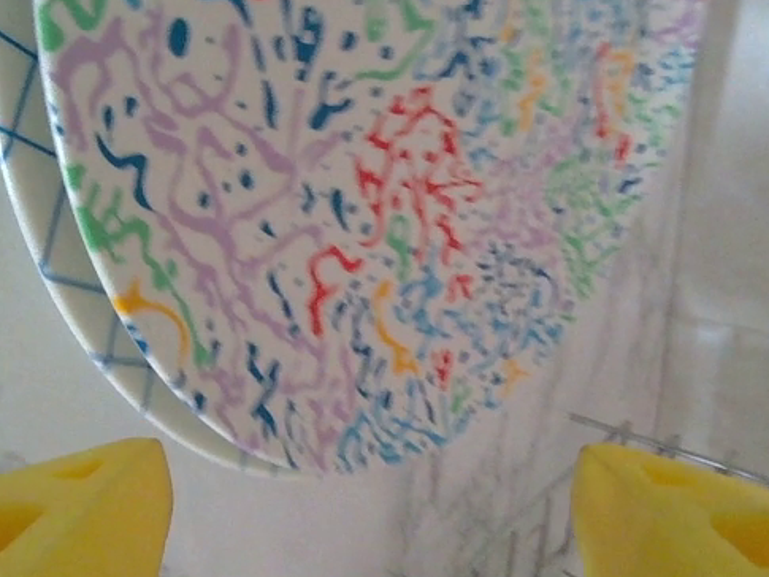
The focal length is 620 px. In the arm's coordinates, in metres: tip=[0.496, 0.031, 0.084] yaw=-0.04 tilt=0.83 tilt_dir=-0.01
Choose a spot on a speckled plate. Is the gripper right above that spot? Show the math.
Speckled plate: pixel (362, 133)
Where the gripper would land: (196, 350)
Gap right in the picture ≈ 0.052 m
Gap up in the picture ≈ 0.033 m
Picture right, in the arm's axes = (cos(yaw), sin(yaw)) = (cos(-0.04), sin(-0.04)) = (0.999, -0.040)
Picture up, in the arm's axes = (-sin(yaw), cos(yaw)) = (0.040, 0.999)
Move = gap right · picture right + gap up · picture up = 0.052 · (0.999, -0.040) + 0.033 · (0.040, 0.999) = (0.053, 0.031) m
Target = tip + move = (0.496, 0.031) + (0.053, 0.031) = (0.549, 0.062) m
Length of the move = √(0.053² + 0.031²) = 0.061 m
Lined up (within 0.02 m)? 0.061 ≥ 0.02, so no
